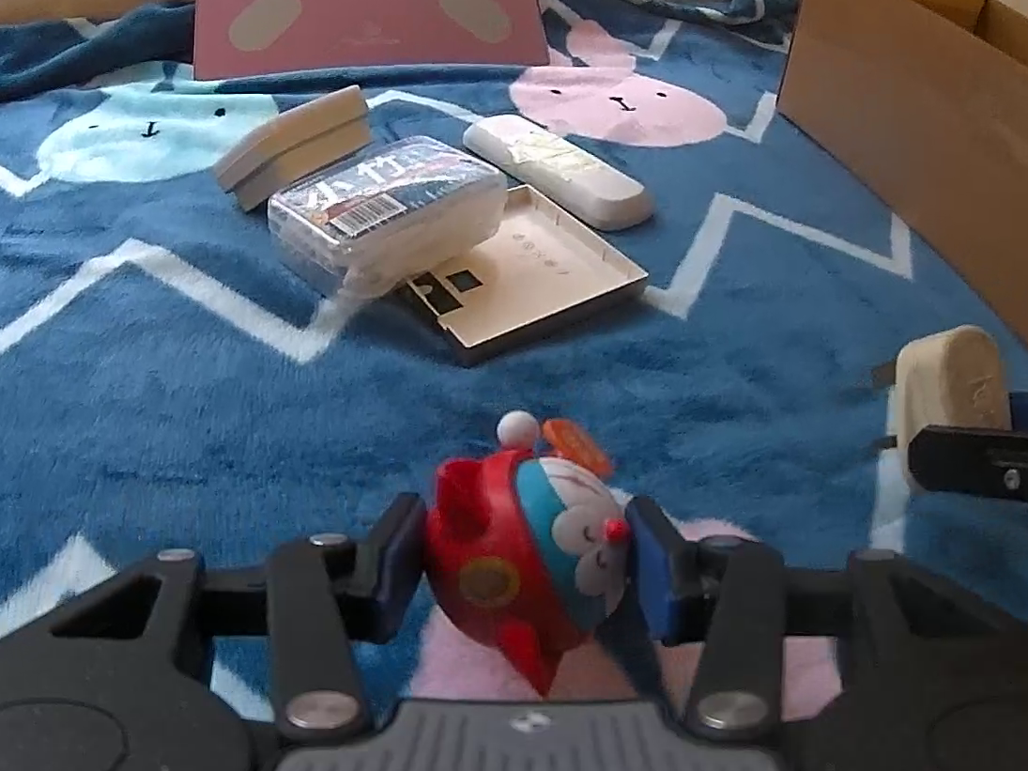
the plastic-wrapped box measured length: 0.09 m.
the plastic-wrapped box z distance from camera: 0.25 m.
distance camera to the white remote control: 0.35 m.
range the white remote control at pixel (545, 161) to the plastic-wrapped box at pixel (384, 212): 0.12 m.
